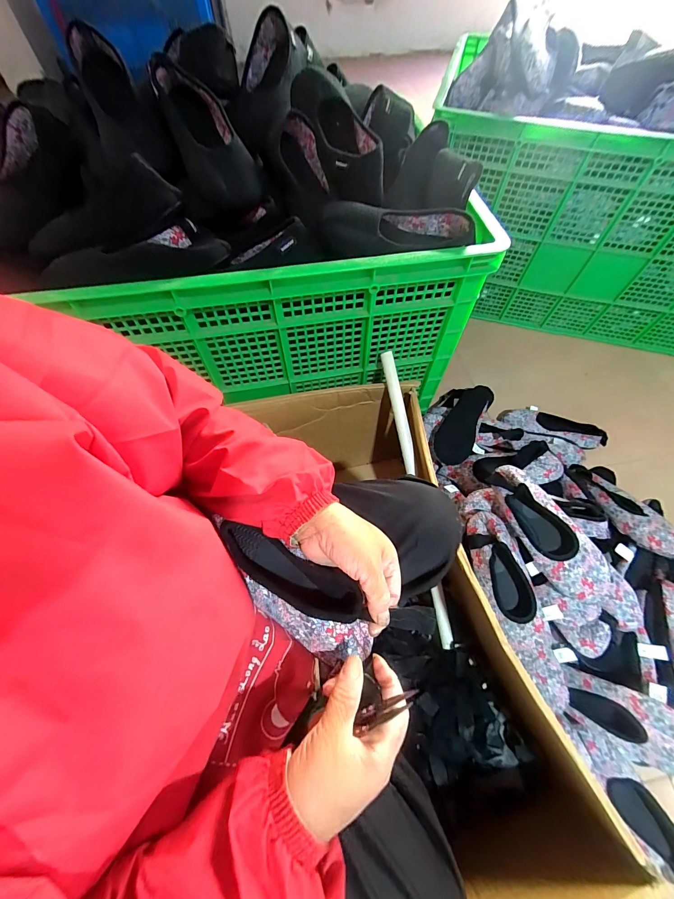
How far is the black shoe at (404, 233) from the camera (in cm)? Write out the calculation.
Edge pixels: (315, 229), (475, 229)
True size parallel to the image plane: about 24.9 cm
Size in pixels = 475 - 315 = 160 px
Focal length: about 330 px
Distance = focal length * true size / size in pixels = 330 * 24.9 / 160 = 51.4 cm
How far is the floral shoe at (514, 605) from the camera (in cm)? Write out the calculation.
Edge pixels: (472, 493), (560, 715)
True size parallel to the image plane: about 41.6 cm
Size in pixels = sqrt((560 - 472)^2 + (715 - 493)^2) = 239 px
Distance = focal length * true size / size in pixels = 330 * 41.6 / 239 = 57.4 cm
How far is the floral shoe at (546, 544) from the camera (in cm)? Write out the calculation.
Edge pixels: (495, 472), (607, 594)
True size parallel to the image plane: about 29.4 cm
Size in pixels = sqrt((607 - 495)^2 + (594 - 472)^2) = 166 px
Distance = focal length * true size / size in pixels = 330 * 29.4 / 166 = 58.4 cm
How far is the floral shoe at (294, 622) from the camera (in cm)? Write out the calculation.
Edge pixels: (245, 584), (373, 644)
True size parallel to the image plane: about 14.7 cm
Size in pixels = sqrt((373 - 245)^2 + (644 - 584)^2) = 141 px
Distance = focal length * true size / size in pixels = 330 * 14.7 / 141 = 34.4 cm
